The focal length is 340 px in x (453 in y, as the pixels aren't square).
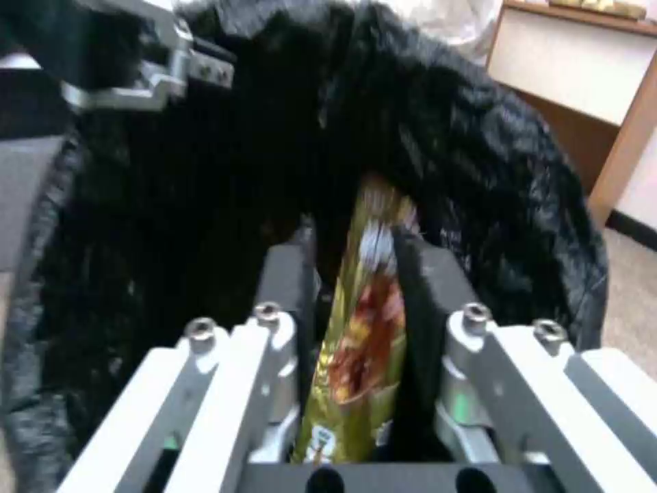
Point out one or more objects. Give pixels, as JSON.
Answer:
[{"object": "gold-brown shiny wrapper", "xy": [363, 321]}]

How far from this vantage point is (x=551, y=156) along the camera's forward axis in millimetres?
169

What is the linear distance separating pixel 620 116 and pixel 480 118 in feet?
2.937

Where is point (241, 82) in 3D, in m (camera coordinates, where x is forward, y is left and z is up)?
(0.208, 0.055, 0.078)

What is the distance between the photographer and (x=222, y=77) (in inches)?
7.50

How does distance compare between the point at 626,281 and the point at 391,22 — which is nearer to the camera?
the point at 391,22

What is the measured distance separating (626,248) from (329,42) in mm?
1228

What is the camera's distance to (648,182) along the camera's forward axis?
1020 millimetres

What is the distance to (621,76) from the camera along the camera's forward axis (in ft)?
2.579

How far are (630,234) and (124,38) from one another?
1.409 meters

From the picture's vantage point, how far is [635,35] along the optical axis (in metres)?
0.758

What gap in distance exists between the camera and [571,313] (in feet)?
0.509

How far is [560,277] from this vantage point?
162 mm

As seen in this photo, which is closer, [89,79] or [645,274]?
[89,79]

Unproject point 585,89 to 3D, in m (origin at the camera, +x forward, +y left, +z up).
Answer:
(0.845, -0.657, 0.304)

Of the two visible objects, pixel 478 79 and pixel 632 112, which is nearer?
pixel 478 79

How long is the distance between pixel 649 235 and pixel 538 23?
0.626m

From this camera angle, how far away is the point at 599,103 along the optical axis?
0.828 m
